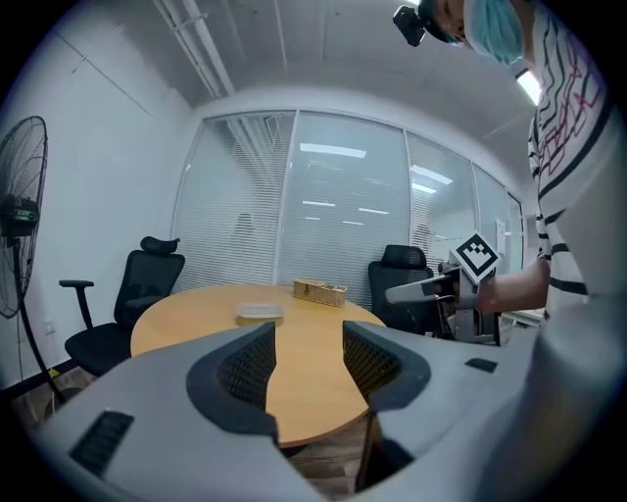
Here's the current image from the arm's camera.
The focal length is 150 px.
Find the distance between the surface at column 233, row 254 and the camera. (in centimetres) 117 centimetres.
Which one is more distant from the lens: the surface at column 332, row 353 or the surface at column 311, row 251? The surface at column 311, row 251.
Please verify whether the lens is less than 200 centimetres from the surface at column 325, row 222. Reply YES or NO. YES.
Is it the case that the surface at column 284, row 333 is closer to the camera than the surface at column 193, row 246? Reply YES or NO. YES.
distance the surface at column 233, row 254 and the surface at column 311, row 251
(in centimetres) 66 centimetres.
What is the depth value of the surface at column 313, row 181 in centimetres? 120 centimetres.
